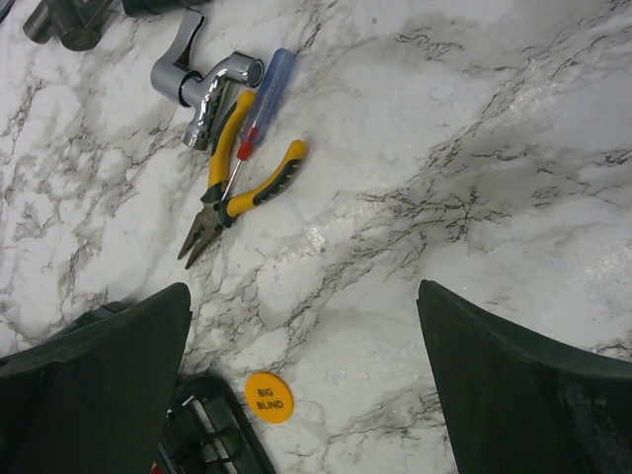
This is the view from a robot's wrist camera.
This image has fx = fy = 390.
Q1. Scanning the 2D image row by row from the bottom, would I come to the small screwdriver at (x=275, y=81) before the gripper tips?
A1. nope

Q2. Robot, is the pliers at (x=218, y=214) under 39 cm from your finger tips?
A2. yep

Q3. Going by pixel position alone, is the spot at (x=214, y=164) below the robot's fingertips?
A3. nope

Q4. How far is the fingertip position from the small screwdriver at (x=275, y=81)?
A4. 17.9 cm

